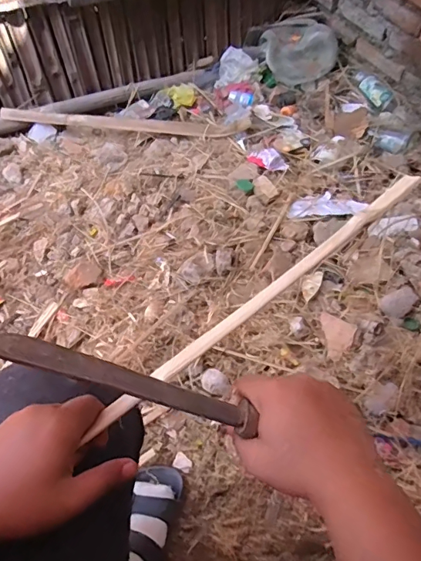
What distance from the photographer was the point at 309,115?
1326 mm

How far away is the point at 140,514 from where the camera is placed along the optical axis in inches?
27.19

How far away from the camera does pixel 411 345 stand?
0.838 metres

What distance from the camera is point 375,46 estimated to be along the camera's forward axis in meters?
1.346

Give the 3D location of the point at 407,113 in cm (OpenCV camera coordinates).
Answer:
(55.6, -47.1, 126.9)

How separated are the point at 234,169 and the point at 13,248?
1.952 ft

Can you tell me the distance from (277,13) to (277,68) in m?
0.272

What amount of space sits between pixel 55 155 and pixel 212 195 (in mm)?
488

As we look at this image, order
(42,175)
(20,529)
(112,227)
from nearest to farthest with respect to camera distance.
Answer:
(20,529) < (112,227) < (42,175)

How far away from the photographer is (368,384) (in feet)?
2.581

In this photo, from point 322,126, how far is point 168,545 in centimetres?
110.7

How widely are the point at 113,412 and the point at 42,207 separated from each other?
35.59 inches

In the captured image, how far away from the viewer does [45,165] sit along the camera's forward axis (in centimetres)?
127.0

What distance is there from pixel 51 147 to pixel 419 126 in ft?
3.432

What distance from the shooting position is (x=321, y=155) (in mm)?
1210

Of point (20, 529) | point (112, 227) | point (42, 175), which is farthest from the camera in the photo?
point (42, 175)

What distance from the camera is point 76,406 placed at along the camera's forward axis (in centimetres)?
36.6

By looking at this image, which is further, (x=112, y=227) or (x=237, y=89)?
(x=237, y=89)

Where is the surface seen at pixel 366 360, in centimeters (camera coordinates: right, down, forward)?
(28.7, 14.7, 82.7)

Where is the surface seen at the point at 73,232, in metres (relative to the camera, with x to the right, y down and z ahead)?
(-0.340, -0.120, 1.119)

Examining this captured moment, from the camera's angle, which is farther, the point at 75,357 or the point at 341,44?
the point at 341,44

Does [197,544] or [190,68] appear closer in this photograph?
[197,544]

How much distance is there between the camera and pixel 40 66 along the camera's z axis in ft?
4.204
